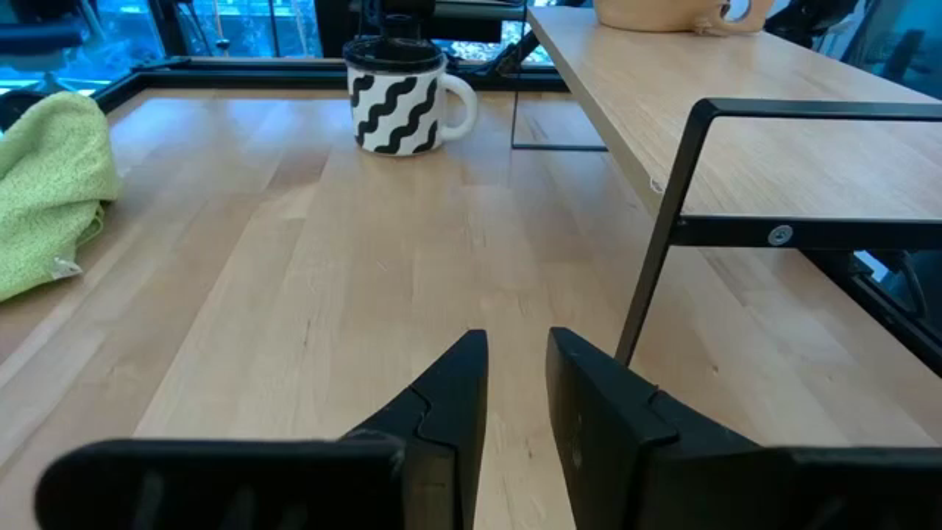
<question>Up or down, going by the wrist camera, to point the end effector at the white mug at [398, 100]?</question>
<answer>Up from the camera's view.</answer>
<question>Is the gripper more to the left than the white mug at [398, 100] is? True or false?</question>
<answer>False.</answer>
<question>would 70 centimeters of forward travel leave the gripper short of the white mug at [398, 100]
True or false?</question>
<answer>False.</answer>
